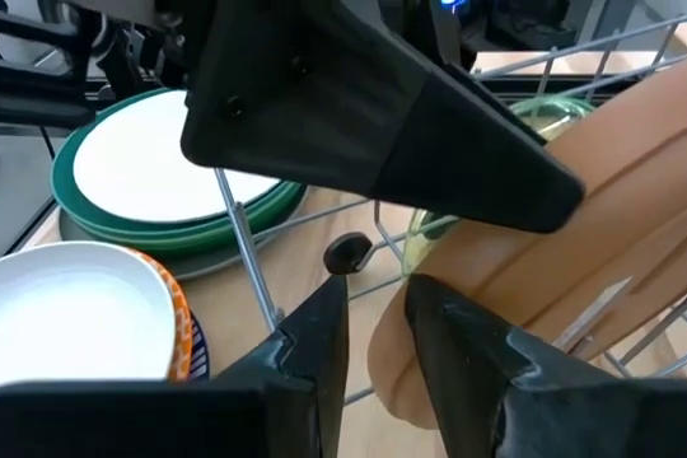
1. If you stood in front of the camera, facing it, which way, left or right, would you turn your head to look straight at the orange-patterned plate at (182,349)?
right
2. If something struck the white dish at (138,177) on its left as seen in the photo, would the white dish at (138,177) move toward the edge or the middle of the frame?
the middle
